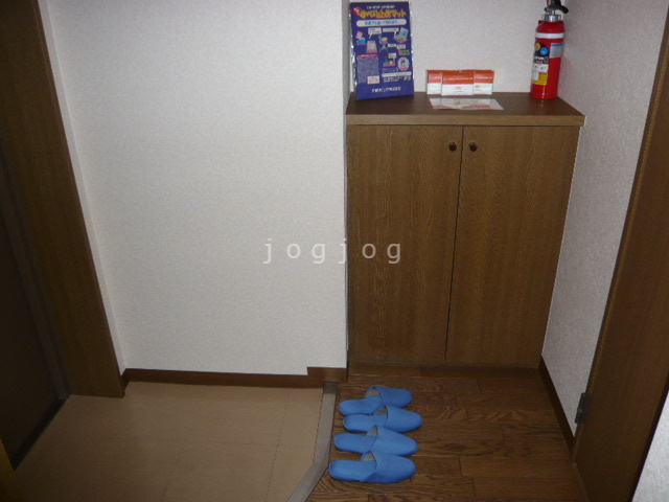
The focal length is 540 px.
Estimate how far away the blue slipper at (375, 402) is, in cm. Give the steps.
Edge pixels: (339, 406), (411, 392)
Real span parallel to the image plane ~ 25.6 cm
Span in pixels = sqrt((411 - 339)**2 + (406 - 392)**2) = 73 px
Distance from the camera = focal length * real span / span in pixels = 540 * 25.6 / 73 = 189.4 cm
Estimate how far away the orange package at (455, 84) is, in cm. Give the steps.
Edge pixels: (441, 83), (473, 83)
Real span parallel to the image plane ~ 11.3 cm
Span in pixels = 473 - 441 = 32 px
Distance from the camera = focal length * real span / span in pixels = 540 * 11.3 / 32 = 190.7 cm
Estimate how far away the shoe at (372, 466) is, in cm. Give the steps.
Edge pixels: (329, 464), (416, 469)
Real span parallel to the image plane ~ 25.7 cm
Span in pixels = sqrt((416 - 329)**2 + (469 - 464)**2) = 87 px
Distance from the camera = focal length * real span / span in pixels = 540 * 25.7 / 87 = 159.5 cm
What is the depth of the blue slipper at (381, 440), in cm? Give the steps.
Edge pixels: (333, 439), (418, 444)
Real span parallel to the image plane ~ 26.6 cm
Span in pixels = sqrt((418 - 333)**2 + (444 - 439)**2) = 85 px
Distance from the camera = focal length * real span / span in pixels = 540 * 26.6 / 85 = 169.0 cm
